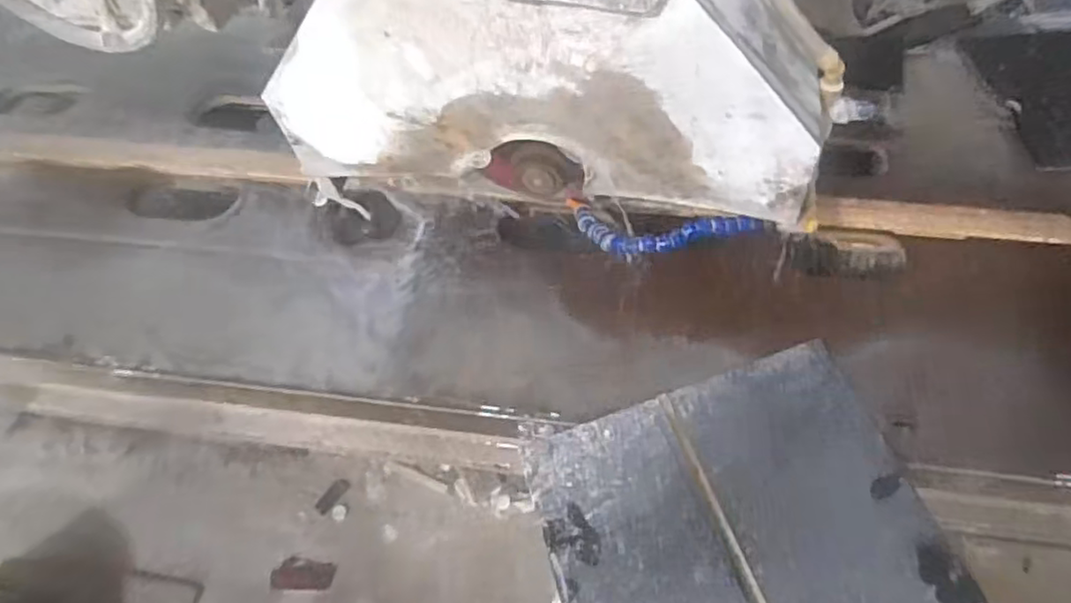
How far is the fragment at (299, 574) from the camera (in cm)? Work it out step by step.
Opposite edges: (270, 573), (336, 574)
True size ≈ 14.0 cm
Apparent size = √((336 − 270)² + (574 − 573)²) = 66 px
Focal length ≈ 630 px
Depth = focal length × true size ÷ apparent size = 630 × 14.0 ÷ 66 = 133.6 cm
